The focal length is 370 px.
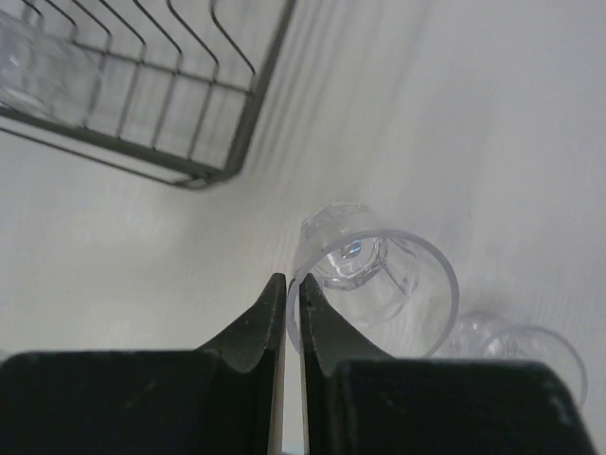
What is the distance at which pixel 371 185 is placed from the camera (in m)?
0.285

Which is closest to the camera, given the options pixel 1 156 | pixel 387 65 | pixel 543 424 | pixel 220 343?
pixel 543 424

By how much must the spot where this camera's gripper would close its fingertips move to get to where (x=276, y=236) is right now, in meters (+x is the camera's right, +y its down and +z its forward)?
(-0.017, -0.016, 0.142)

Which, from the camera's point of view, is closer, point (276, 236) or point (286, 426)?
point (286, 426)

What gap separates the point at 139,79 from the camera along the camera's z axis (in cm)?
30.2

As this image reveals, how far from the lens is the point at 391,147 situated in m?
0.285

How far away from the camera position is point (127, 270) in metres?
0.300

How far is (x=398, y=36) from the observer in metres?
0.286

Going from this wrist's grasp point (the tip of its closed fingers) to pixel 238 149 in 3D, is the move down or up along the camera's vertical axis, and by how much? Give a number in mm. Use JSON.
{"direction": "up", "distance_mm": 84}

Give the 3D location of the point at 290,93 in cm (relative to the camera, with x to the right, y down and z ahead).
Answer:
(-1.0, -10.8, 29.2)

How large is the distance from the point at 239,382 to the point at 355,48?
0.982 feet

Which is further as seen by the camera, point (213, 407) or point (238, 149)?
point (238, 149)

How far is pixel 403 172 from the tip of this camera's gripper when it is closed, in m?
0.170

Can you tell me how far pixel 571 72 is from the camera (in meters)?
0.275

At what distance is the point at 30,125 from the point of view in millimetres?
305

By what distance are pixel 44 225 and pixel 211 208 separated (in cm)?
14.4

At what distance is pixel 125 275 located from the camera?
30.0 centimetres

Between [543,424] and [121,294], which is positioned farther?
[121,294]

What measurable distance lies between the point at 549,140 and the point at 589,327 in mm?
141

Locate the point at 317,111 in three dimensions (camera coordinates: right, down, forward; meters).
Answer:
(0.012, -0.093, 0.290)

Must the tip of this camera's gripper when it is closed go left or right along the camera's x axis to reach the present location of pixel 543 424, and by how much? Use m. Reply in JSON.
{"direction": "right", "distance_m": 0.024}

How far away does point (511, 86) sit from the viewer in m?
0.278

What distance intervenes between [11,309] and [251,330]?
1.058ft

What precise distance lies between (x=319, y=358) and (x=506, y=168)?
266 millimetres

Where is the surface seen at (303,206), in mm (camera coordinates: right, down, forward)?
(0, -19, 289)

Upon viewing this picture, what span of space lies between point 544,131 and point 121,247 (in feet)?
1.122

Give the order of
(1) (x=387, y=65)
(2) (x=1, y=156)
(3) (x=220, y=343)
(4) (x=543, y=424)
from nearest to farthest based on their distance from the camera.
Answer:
(4) (x=543, y=424) → (3) (x=220, y=343) → (1) (x=387, y=65) → (2) (x=1, y=156)
